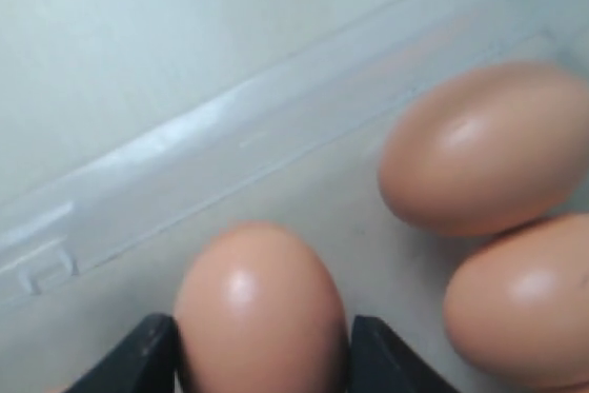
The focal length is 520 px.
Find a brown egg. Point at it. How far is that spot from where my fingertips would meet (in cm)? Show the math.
Where the fingertips would meet: pixel (265, 351), depth ~ 12.0 cm
Brown egg: pixel (496, 145), depth ~ 12.3 cm
Ahead = object depth - fingertip depth = 12.3 - 12.0 = 0.3 cm
Right of the fingertips ~ 5.4 cm
Down from the fingertips ~ -4.8 cm
Total distance = sqrt(ahead**2 + right**2 + down**2) = sqrt(0.3**2 + 5.4**2 + (-4.8)**2) = 7.2 cm
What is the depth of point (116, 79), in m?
0.18
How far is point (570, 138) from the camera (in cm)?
12.4
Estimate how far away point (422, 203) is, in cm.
13.2
